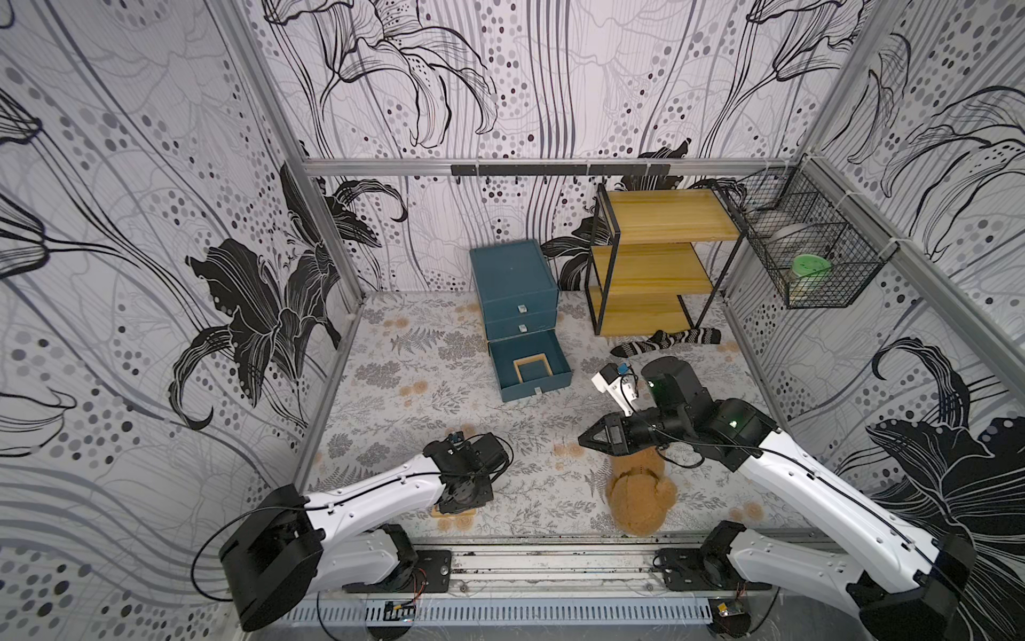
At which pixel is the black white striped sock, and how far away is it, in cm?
(660, 340), 109.4 cm
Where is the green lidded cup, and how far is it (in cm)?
(804, 265), 80.9 cm
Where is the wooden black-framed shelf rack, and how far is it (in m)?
(644, 251), 1.136 m
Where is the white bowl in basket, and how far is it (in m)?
(801, 239), 0.805 m
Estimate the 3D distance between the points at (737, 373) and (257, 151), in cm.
125.0
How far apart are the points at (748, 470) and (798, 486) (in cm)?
5.2
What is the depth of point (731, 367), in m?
1.06
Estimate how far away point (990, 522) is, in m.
0.59
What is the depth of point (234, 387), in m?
0.76
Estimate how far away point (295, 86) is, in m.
0.81
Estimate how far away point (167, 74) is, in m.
0.60
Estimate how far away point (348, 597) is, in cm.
73.0
